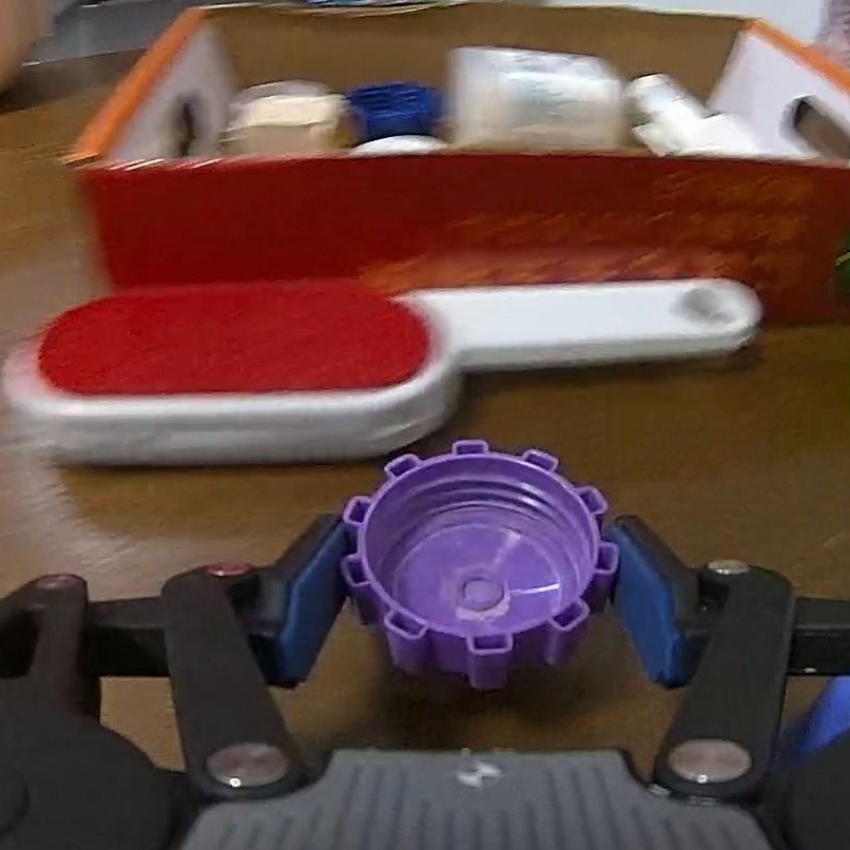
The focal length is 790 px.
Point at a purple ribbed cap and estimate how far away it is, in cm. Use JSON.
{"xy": [477, 574], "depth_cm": 15.1}
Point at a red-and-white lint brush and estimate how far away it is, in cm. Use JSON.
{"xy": [317, 363], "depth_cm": 21.5}
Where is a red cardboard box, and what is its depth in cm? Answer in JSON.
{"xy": [517, 237], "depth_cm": 25.0}
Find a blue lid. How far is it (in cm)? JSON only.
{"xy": [823, 711], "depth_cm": 14.7}
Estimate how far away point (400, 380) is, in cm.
21.3
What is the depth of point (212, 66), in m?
0.385
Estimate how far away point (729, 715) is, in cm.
6.8
